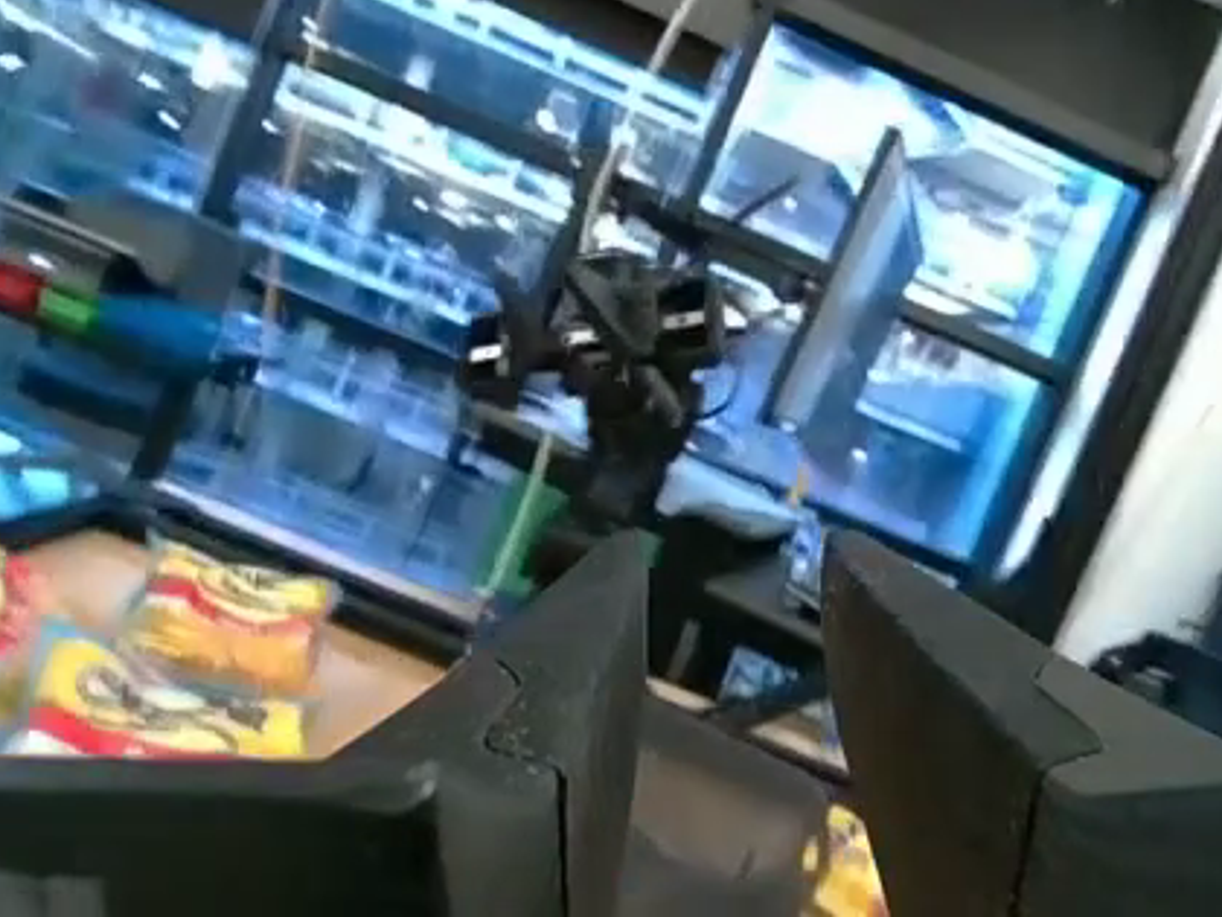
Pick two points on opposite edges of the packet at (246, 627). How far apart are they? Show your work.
True size ~ 10.7 cm
Edges: (136, 600), (317, 646)
Apparent size = sqrt((317 - 136)**2 + (646 - 600)**2) = 187 px
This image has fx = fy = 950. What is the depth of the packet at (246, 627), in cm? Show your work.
Depth = focal length * true size / apparent size = 950 * 10.7 / 187 = 54.4 cm
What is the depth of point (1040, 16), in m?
3.19
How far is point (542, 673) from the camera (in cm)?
7.0
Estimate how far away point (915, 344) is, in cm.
349.4
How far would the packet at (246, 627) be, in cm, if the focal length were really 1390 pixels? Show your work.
Depth = focal length * true size / apparent size = 1390 * 10.7 / 187 = 79.5 cm
